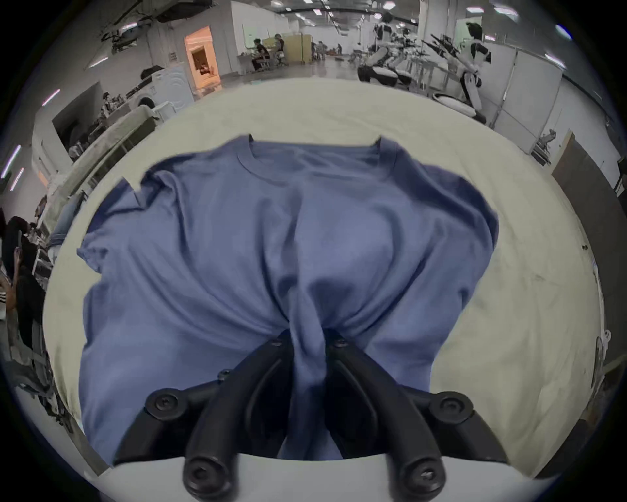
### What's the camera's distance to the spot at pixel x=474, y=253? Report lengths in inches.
The camera is 6.4 inches from the spot at pixel x=474, y=253.

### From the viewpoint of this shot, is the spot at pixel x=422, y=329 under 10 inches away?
yes

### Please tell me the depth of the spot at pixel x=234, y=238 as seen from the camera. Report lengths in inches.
Roughly 6.7 inches.

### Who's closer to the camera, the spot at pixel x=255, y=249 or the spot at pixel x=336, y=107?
The spot at pixel x=255, y=249, I think.

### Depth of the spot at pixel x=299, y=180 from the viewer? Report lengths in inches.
It's about 7.8 inches away.

